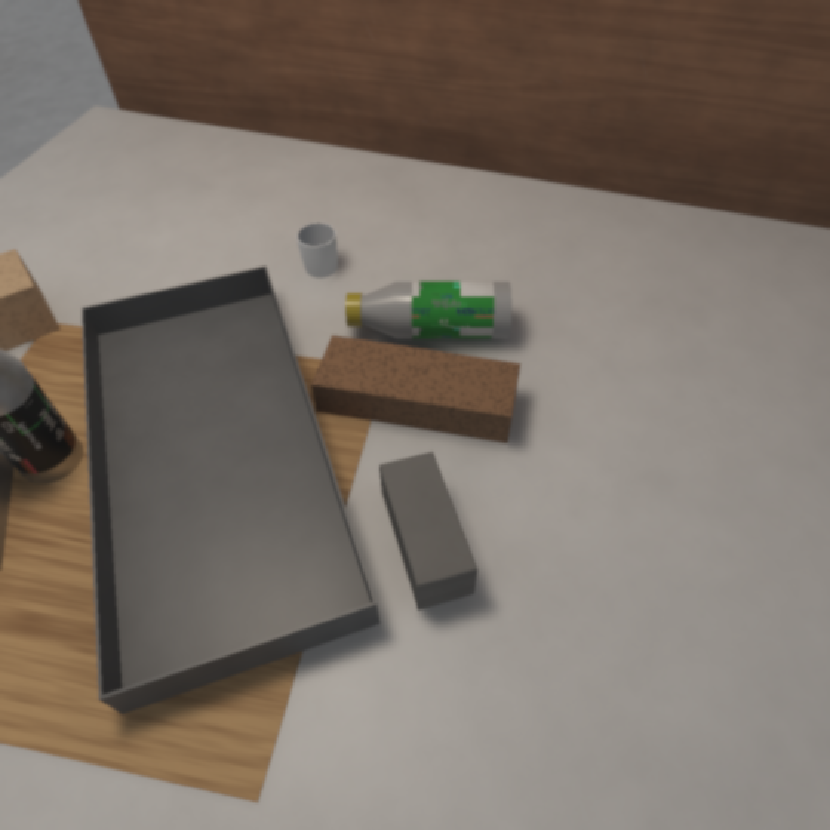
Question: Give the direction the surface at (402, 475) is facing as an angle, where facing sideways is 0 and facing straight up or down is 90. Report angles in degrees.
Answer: Around 90°.

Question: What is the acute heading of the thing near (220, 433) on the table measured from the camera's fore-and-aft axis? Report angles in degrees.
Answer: Around 18°.

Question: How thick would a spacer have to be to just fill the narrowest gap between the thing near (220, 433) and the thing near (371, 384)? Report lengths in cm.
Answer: Around 0.4 cm.

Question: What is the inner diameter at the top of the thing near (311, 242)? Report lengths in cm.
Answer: Around 3.6 cm.

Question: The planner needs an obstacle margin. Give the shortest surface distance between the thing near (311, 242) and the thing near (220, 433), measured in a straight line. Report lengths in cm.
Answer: Around 4.1 cm.

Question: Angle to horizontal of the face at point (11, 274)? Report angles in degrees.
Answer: Around 0°.

